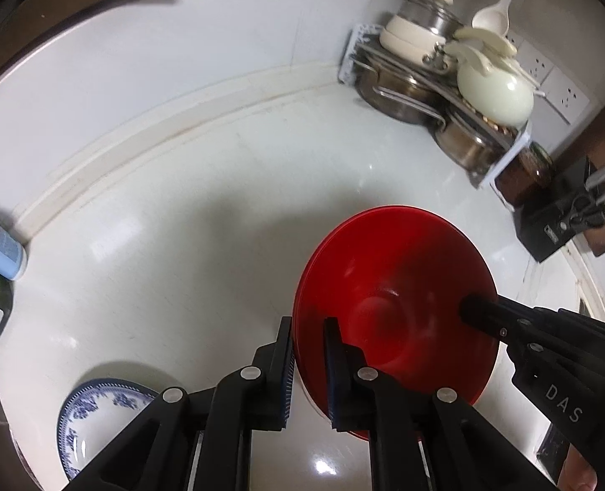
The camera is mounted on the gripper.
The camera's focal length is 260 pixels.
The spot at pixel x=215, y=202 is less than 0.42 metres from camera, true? Yes.
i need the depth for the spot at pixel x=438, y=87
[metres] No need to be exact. About 0.35 metres.
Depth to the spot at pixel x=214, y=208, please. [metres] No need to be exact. About 0.31 metres.
